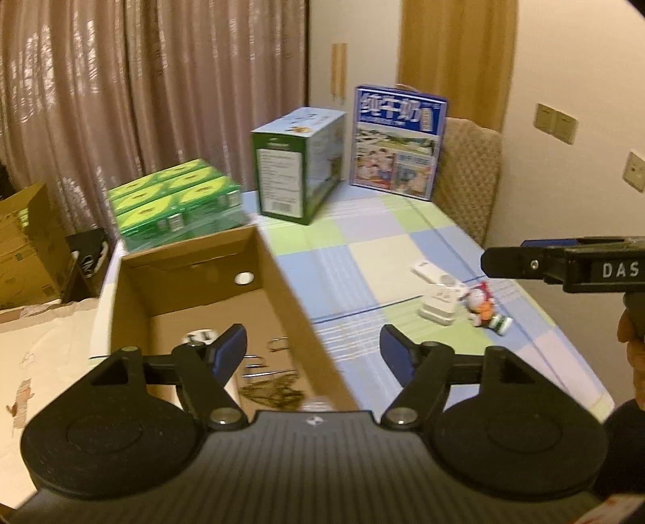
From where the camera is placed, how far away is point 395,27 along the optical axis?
0.62 meters

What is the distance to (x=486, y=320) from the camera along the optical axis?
0.42 metres

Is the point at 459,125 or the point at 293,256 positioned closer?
the point at 293,256

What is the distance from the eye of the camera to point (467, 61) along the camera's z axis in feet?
2.29

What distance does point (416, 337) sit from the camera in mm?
429

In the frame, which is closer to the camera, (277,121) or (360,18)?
(277,121)

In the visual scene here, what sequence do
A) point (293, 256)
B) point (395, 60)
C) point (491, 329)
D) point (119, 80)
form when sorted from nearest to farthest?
point (491, 329) < point (293, 256) < point (395, 60) < point (119, 80)

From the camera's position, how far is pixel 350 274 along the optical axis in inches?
21.27

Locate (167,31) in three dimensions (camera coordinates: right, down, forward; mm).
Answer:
(-673, -1029, 963)

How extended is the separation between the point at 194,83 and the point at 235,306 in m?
1.28

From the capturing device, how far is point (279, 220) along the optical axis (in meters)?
0.67

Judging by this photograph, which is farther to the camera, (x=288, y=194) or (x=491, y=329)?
(x=288, y=194)

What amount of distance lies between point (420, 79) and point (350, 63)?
324mm

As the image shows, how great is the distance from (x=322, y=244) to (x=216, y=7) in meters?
1.28

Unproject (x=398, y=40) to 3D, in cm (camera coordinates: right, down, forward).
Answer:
(22.4, -57.6, 63.2)

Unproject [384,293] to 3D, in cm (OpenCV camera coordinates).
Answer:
(11.9, 6.5, 50.2)

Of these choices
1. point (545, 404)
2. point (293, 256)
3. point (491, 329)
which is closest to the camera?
point (545, 404)

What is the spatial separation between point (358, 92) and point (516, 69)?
66.9 centimetres

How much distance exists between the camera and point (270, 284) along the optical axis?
42.9 centimetres

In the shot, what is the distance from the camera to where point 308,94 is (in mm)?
1378

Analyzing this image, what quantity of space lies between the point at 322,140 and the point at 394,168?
23.0cm

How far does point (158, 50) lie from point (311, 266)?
4.222 ft

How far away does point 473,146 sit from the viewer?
0.83 m
